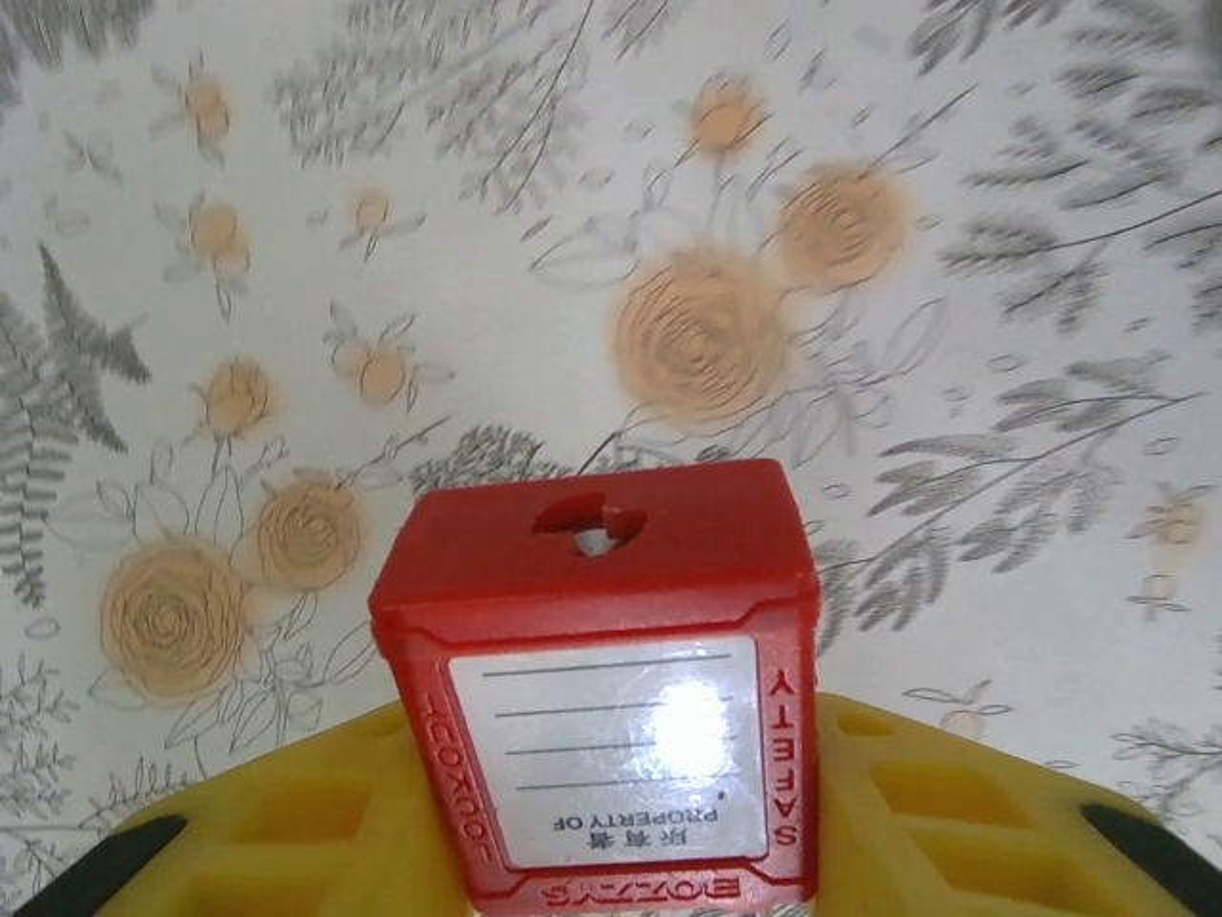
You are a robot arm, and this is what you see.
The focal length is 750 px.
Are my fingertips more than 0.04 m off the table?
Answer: yes
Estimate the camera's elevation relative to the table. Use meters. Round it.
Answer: 0.17
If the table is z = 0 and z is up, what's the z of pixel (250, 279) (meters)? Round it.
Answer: 0.00
